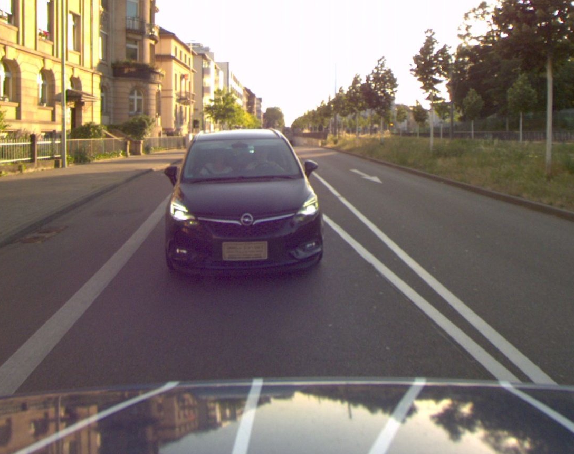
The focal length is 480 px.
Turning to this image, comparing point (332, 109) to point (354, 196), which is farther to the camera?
point (332, 109)

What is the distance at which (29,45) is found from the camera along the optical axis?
2169 centimetres

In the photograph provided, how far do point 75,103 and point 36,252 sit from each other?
2383 centimetres

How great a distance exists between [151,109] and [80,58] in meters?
8.76

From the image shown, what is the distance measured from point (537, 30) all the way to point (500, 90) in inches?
2550

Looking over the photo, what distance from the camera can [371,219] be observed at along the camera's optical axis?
9113 millimetres

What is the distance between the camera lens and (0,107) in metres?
17.6

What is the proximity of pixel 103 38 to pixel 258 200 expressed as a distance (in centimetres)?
3148

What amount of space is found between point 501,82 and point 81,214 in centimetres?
7263

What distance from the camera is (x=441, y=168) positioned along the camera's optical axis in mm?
15848

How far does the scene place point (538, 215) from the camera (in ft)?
29.1

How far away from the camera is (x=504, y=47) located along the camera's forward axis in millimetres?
12868

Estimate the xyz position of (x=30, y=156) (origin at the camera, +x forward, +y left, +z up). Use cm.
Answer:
(1623, 910, 247)

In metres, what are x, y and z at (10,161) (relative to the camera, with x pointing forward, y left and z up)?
(15.54, 9.39, 2.21)

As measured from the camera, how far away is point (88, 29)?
28.3m

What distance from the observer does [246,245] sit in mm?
5144

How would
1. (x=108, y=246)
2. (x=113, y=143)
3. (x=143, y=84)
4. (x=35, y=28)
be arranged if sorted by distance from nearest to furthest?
(x=108, y=246) → (x=35, y=28) → (x=113, y=143) → (x=143, y=84)

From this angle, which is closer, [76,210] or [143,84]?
[76,210]

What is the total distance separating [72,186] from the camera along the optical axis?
45.4 ft

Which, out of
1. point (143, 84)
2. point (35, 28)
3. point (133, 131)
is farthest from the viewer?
point (143, 84)

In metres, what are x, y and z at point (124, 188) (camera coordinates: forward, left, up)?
(14.74, 5.12, 1.23)

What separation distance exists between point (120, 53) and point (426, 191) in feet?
95.4

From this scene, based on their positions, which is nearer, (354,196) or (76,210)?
(76,210)
